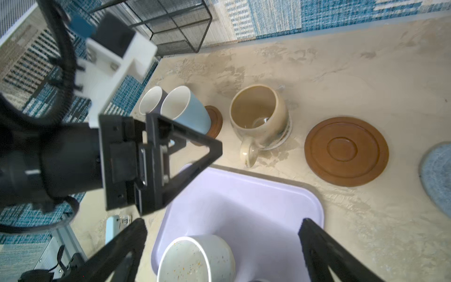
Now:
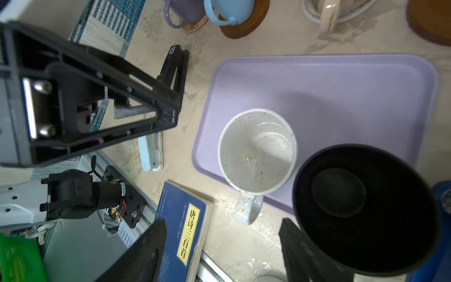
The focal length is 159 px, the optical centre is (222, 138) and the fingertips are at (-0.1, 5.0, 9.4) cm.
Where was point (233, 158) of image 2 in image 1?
[175, 274]
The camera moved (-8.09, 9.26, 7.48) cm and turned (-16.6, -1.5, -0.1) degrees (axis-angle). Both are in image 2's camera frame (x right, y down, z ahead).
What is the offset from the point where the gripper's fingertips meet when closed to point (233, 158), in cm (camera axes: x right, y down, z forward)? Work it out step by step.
Same point in image 1: (175, 274)
Lens distortion: small, but non-square pixels can throw off triangulation
Depth ≈ 22.2 cm
Right of the camera ≈ 1.5 cm
Down from the camera ≈ 2.6 cm
From the fingertips = (right, down, depth) - fingertips = (1.5, 2.6, 22.2) - (-0.1, 5.0, 9.4) = (1.6, -2.4, 12.8) cm
Would closing now pinch that exact spot? no
